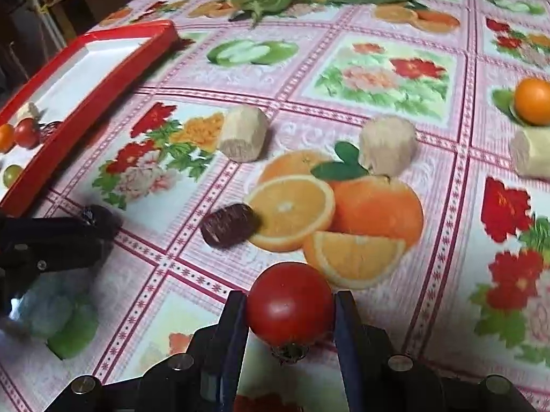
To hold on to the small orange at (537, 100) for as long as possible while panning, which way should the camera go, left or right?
Right.
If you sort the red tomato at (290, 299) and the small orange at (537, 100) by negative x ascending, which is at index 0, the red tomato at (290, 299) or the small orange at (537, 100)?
The small orange.
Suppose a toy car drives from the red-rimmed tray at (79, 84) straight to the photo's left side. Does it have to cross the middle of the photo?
No.
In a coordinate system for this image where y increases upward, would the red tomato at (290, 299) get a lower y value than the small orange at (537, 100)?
Yes.
